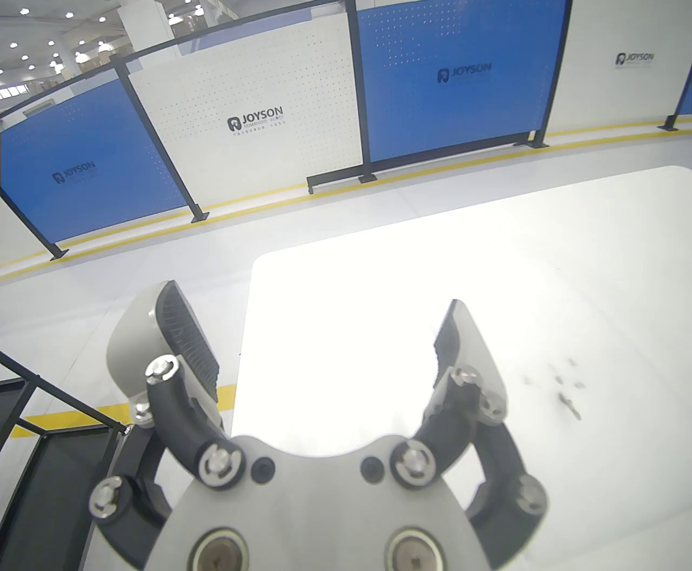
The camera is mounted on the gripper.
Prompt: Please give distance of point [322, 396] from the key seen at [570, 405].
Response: About 0.245 m apart.

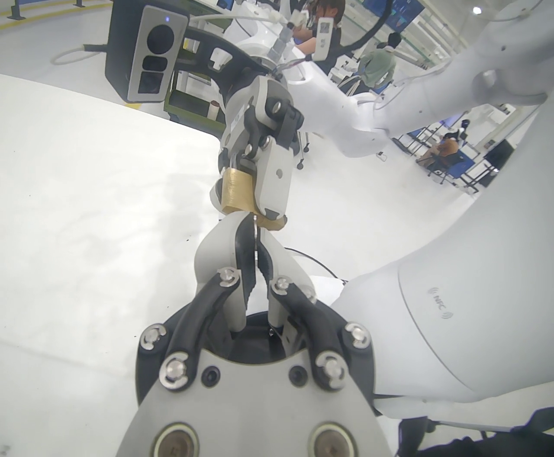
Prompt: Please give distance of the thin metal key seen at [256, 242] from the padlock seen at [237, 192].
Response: About 0.034 m apart.

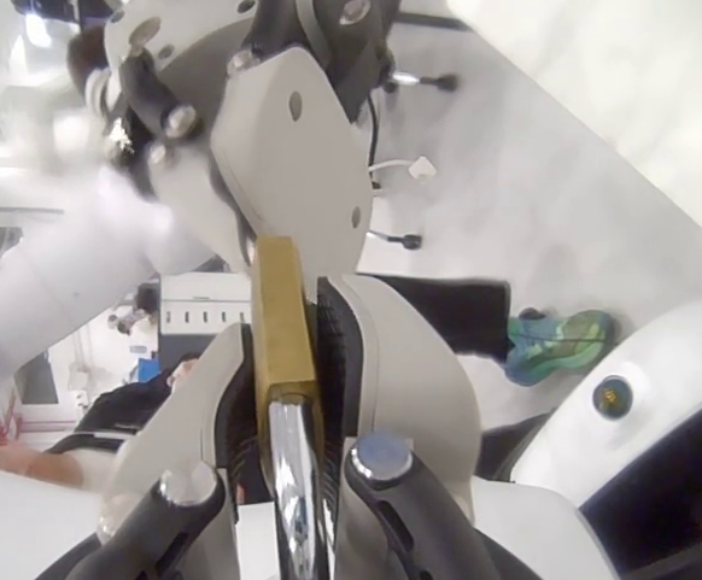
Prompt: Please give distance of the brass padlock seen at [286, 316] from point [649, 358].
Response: About 0.623 m apart.

